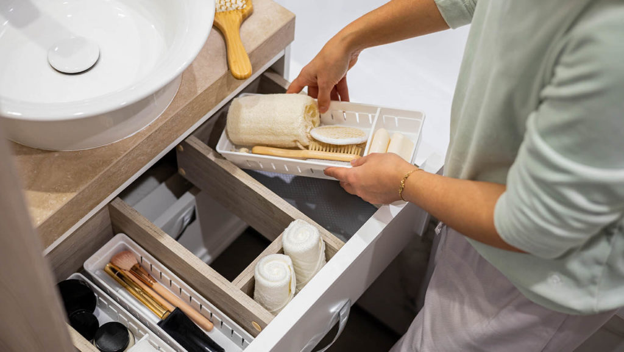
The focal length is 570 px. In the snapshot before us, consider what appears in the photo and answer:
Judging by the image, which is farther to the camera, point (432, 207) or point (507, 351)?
point (507, 351)

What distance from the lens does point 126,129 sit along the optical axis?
830 mm

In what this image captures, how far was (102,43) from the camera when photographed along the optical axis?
0.88 meters

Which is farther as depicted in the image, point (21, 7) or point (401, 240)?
point (401, 240)

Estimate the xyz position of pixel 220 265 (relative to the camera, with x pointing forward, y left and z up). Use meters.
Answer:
(1.68, 0.27, -0.26)

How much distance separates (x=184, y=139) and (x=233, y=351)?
0.39m

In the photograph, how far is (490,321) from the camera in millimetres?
837

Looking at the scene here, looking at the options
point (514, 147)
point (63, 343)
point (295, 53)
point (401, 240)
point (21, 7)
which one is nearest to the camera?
point (63, 343)

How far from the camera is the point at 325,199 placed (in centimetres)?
116

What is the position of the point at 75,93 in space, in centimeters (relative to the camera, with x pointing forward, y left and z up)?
(81, 34, 12)

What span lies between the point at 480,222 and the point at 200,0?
516mm

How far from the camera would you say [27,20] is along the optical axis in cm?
87

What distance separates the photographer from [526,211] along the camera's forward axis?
561 mm

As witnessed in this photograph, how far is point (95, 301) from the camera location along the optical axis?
0.98 meters

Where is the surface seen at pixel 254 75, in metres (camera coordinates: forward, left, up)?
(1.06, 0.11, 0.19)

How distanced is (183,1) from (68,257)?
18.6 inches

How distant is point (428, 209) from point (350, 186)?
0.21 metres

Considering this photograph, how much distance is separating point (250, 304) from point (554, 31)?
572 millimetres

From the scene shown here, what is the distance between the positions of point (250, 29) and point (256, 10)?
0.06 m

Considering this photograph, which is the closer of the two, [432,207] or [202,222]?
[432,207]

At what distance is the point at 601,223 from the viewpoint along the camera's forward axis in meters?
0.55

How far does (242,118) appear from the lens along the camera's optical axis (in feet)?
3.28

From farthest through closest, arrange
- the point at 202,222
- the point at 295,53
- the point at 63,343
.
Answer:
1. the point at 295,53
2. the point at 202,222
3. the point at 63,343
